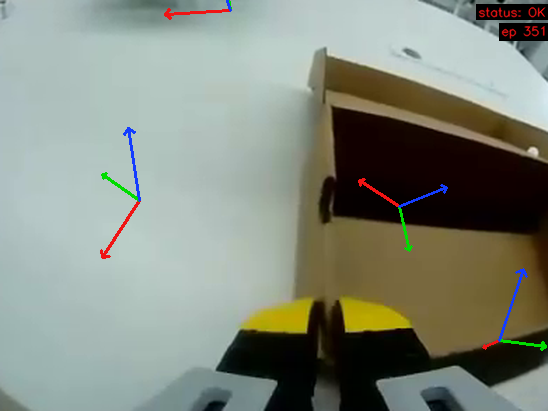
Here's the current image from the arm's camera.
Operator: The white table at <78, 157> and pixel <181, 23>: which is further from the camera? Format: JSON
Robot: {"result": "pixel <181, 23>"}
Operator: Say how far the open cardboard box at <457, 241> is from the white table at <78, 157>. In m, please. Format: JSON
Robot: {"result_m": 0.371}
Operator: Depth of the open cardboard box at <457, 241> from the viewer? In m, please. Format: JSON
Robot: {"result_m": 0.237}
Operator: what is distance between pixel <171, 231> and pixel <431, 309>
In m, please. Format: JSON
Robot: {"result_m": 0.205}
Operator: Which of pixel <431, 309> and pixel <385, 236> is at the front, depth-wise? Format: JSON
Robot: {"result": "pixel <431, 309>"}
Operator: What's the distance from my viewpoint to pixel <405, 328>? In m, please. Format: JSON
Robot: {"result_m": 0.083}
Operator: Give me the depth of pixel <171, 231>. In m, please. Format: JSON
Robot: {"result_m": 0.219}
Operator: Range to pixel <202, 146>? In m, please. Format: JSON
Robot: {"result_m": 0.269}
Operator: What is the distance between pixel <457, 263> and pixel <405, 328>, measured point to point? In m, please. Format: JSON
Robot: {"result_m": 0.185}
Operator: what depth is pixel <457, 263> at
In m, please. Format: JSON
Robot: {"result_m": 0.223}
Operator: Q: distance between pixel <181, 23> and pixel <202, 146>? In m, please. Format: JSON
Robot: {"result_m": 0.291}
